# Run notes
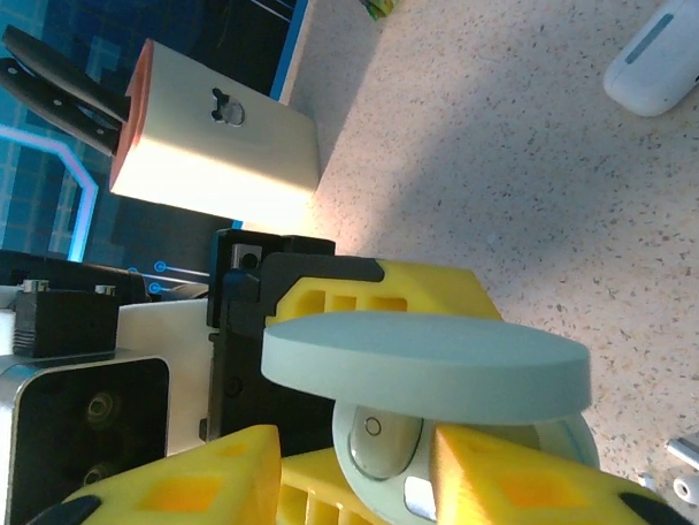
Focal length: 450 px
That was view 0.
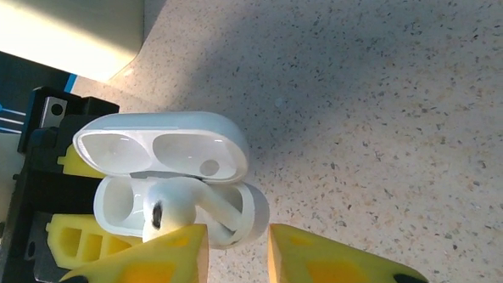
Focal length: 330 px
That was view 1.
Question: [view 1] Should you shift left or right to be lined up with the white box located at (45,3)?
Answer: left

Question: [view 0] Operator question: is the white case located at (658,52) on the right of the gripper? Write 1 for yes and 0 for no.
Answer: 1

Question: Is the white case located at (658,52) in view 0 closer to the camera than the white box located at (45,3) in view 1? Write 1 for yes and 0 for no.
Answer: 1

